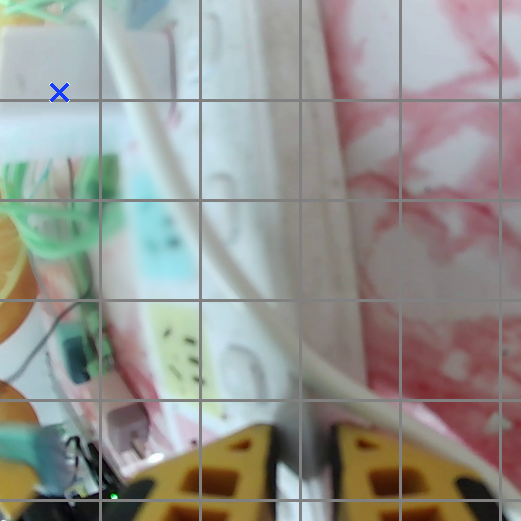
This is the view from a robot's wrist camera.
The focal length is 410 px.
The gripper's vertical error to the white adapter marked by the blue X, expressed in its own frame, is 0.082 metres up.
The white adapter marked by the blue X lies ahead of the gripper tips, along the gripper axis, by 0.027 metres.
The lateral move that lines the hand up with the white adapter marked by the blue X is 0.061 metres to the left.
